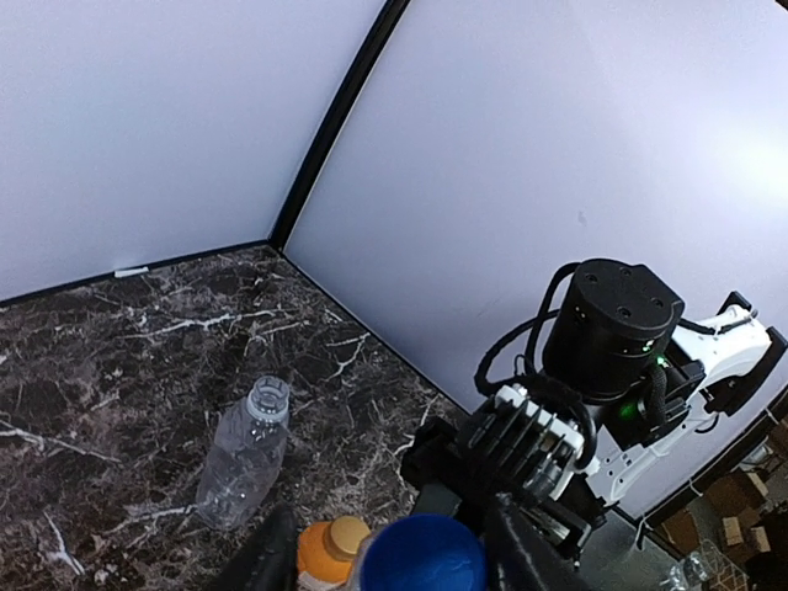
To push the bottle at pixel 250,440 off the nearer of the photo's left and right edges, which side of it do I poke, left or right?
Answer:
Right.
To find the bottle at pixel 250,440 in the image after spotting the blue cap at pixel 425,553, should I look left or right?
Answer:
Left.
Would an on-camera flash light the blue cap at pixel 425,553 more strongly than the bottle at pixel 250,440?
Answer:
Yes.
